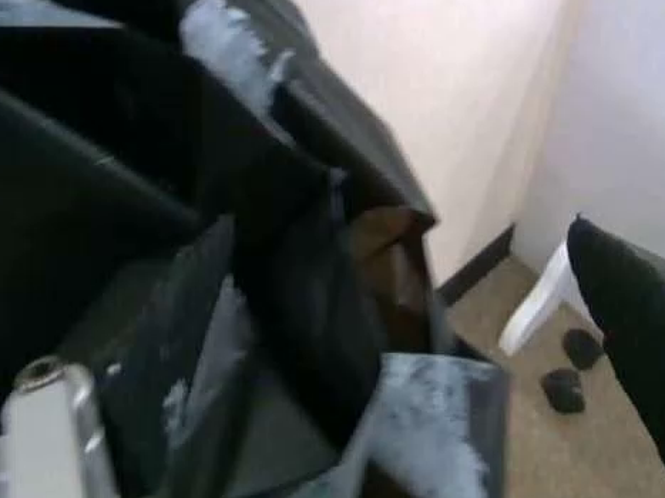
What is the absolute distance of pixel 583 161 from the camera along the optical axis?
0.654 metres

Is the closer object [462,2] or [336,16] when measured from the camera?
[336,16]

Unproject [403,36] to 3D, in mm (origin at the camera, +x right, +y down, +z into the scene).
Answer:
(69, -153, 435)

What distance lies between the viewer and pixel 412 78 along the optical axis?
471mm

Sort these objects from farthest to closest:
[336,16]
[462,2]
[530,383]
1. [530,383]
2. [462,2]
3. [336,16]

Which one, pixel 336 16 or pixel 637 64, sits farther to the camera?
pixel 637 64

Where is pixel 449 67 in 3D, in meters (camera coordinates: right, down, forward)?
(0.130, -0.150, 0.499)

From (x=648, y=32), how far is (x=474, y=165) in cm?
24.0

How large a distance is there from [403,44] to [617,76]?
13.31 inches

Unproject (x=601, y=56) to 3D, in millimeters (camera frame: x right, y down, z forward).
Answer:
(362, -194, 588)

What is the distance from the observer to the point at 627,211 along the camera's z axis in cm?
62.1

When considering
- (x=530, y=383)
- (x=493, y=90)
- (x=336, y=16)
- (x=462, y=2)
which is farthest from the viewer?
(x=530, y=383)

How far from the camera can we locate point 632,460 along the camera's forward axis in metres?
0.619

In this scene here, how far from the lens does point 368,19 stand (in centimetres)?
39.8

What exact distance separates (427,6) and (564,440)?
0.496 m

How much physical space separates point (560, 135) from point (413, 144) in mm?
297

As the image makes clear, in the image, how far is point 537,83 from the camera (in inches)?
25.24

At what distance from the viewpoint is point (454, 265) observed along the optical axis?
2.416 ft

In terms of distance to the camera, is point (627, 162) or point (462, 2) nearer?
point (462, 2)

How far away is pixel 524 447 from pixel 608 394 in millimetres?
158

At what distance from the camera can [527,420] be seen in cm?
66.1

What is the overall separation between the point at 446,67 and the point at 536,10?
0.537ft

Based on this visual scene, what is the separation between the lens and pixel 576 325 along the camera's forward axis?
2.434 feet
